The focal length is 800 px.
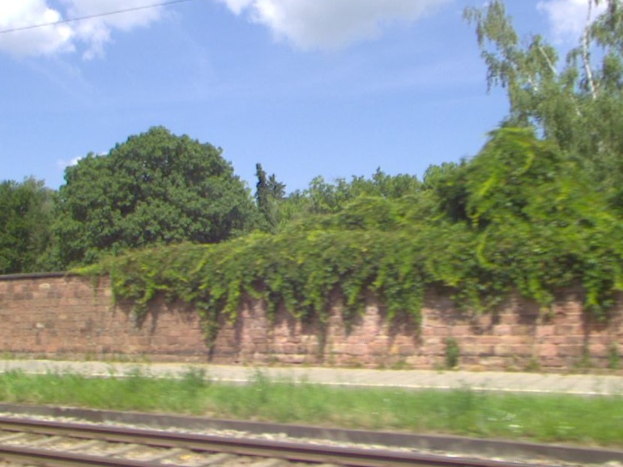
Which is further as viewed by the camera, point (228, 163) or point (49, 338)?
point (228, 163)

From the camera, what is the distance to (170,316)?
57.7 feet

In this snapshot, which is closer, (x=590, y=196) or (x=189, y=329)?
(x=590, y=196)

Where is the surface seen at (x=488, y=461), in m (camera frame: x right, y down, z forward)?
(1.74, 2.16, 7.73)

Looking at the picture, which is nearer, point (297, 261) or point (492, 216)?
point (492, 216)

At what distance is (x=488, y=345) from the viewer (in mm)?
14297

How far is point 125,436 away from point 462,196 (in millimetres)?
8260

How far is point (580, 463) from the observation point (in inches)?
290

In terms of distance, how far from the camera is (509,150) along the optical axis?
49.2 ft

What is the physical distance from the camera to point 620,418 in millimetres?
8142

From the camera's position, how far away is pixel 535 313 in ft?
45.8

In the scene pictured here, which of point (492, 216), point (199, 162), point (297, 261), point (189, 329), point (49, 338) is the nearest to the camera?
point (492, 216)

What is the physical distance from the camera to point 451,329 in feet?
48.0

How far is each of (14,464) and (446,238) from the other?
9.16m

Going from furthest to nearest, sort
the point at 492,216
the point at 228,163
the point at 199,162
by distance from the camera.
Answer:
the point at 228,163 > the point at 199,162 > the point at 492,216

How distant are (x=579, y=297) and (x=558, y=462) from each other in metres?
6.69

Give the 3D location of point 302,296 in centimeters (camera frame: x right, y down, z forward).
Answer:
(-20, 123, 1585)

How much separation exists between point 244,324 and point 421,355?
386cm

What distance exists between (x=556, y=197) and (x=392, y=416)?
22.1 ft

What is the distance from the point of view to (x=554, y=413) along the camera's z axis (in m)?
8.56

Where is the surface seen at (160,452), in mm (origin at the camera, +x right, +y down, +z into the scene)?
(-1727, 2393, 8808)

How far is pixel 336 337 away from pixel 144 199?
58.3m

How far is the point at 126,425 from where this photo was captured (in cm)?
1019
